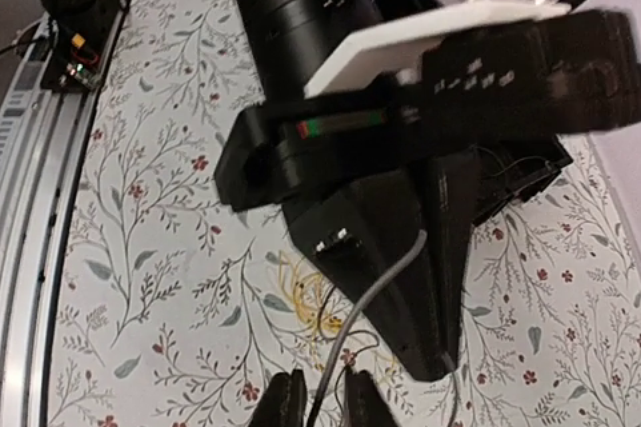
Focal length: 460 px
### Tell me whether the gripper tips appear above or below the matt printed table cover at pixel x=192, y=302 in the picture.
In the picture, the gripper tips are below the matt printed table cover at pixel x=192, y=302.

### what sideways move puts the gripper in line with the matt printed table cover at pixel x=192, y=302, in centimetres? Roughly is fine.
11 cm left or so.

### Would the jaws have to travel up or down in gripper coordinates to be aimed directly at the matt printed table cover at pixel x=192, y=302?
It's down in the gripper's frame.

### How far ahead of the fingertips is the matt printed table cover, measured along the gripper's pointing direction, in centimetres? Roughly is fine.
About 24 cm along the axis.

